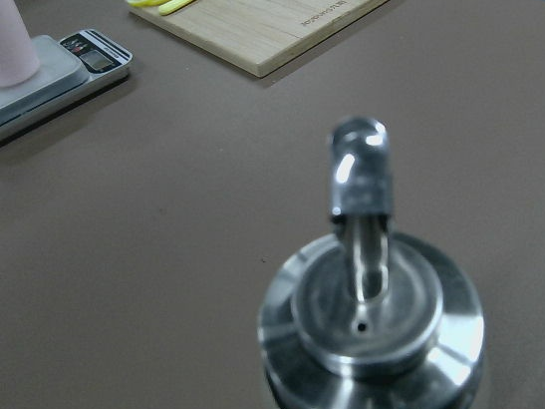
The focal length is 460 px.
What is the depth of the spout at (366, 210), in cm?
15.1
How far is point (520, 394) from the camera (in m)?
0.24
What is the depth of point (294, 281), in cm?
17.9
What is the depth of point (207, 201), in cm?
37.7
